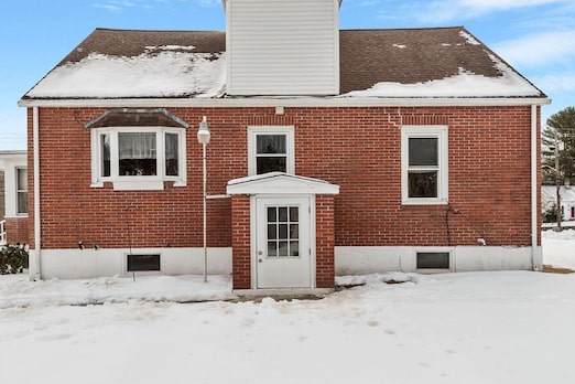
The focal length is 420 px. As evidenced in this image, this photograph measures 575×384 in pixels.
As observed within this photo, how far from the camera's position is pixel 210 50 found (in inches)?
483

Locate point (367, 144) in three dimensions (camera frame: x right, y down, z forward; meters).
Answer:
(1.95, -1.18, 10.29)

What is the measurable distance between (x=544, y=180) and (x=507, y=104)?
199ft

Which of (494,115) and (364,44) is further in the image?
(364,44)

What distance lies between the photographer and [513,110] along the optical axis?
10.3 meters

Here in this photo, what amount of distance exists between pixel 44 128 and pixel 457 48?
11.4m

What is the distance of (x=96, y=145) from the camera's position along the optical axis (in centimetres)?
995

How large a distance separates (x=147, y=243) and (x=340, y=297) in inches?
192

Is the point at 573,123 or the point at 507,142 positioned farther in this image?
the point at 573,123

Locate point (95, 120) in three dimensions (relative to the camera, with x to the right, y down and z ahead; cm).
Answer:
(-453, -167, 977)

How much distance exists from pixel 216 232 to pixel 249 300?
7.85ft

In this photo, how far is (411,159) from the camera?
10432mm

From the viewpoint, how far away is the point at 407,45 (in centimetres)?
1261

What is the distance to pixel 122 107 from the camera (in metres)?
10.0

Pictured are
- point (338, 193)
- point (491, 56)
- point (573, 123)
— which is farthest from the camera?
point (573, 123)

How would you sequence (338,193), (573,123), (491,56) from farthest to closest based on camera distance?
1. (573,123)
2. (491,56)
3. (338,193)

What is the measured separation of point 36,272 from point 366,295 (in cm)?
772

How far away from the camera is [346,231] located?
1032cm

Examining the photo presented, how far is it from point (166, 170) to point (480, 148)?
7.68 metres

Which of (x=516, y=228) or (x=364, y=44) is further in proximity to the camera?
(x=364, y=44)

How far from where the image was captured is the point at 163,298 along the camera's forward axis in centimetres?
855

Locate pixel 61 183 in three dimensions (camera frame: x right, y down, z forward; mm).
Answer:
(-5462, -199, 10029)

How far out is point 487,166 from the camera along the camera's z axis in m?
10.3
